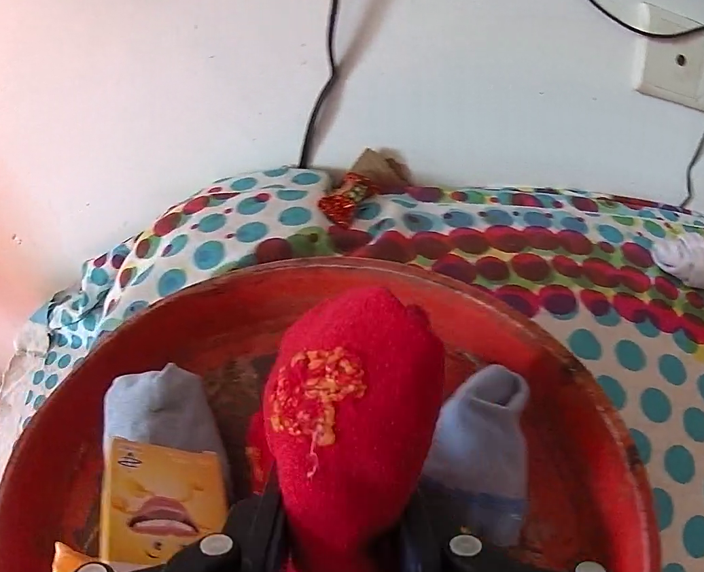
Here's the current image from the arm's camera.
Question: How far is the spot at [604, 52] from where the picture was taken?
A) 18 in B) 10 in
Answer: B

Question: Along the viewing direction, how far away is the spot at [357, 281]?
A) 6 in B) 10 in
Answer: B

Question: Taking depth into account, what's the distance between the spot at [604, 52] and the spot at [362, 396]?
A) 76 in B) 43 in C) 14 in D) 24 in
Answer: C

